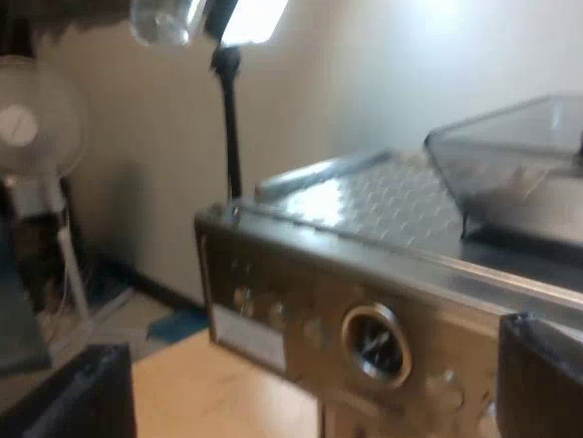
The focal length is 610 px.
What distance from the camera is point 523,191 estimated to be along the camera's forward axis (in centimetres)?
28.9

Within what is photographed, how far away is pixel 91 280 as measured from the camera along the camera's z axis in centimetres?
255.5

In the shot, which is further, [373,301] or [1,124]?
[1,124]

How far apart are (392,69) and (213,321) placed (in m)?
0.985

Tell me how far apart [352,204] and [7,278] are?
4.686 ft

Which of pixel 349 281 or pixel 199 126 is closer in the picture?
pixel 349 281

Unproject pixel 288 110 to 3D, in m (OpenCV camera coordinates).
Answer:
(-0.007, -0.267, 1.511)

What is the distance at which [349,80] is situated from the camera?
53.77 inches

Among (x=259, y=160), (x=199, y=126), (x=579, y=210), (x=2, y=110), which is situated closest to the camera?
(x=579, y=210)

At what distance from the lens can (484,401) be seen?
267 mm

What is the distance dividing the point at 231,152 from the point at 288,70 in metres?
0.328

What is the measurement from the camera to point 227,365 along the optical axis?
814mm

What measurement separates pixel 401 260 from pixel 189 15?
21.3cm

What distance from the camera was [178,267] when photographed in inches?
86.12

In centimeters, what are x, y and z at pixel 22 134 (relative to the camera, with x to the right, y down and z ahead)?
(-90.2, -28.4, 210.8)

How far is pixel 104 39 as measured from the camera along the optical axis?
2032mm

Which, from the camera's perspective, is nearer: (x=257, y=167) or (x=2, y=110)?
(x=257, y=167)

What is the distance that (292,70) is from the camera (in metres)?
1.467

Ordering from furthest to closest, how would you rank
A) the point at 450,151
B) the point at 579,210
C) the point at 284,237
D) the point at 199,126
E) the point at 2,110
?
the point at 2,110, the point at 199,126, the point at 284,237, the point at 450,151, the point at 579,210

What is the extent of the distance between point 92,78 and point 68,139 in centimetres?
23.4

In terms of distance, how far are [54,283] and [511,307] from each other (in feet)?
8.576

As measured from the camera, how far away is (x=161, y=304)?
2.461 meters

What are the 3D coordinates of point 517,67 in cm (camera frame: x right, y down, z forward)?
(40.5, -27.1, 110.5)
